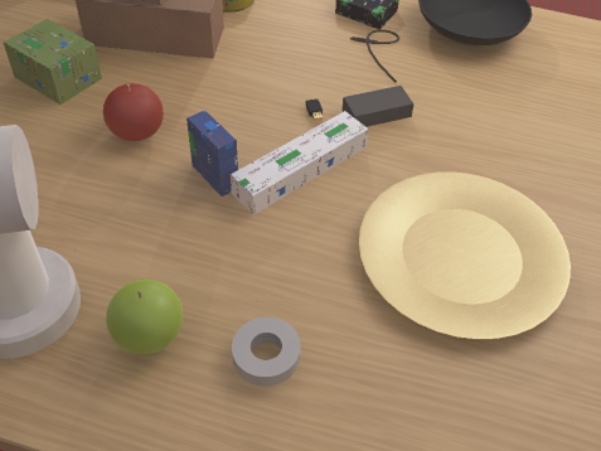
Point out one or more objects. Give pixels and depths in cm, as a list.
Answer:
- block [379, 106]: 97.2 cm
- box [53, 61]: 95.8 cm

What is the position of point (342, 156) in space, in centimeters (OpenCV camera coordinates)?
(5.4, -8.9, 92.6)

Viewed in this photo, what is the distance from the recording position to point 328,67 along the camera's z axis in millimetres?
1064

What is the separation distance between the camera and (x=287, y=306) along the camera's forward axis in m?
0.79

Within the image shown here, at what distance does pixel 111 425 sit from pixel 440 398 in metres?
0.32

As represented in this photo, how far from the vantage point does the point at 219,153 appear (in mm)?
835

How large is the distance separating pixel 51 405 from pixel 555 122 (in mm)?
734

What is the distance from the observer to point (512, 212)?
0.87 metres

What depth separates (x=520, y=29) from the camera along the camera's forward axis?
3.516 ft

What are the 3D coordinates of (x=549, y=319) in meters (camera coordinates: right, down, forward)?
(0.275, 0.103, 0.785)

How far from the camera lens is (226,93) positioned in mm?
1018

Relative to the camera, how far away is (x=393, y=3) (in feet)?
3.72

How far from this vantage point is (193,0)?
102.7cm
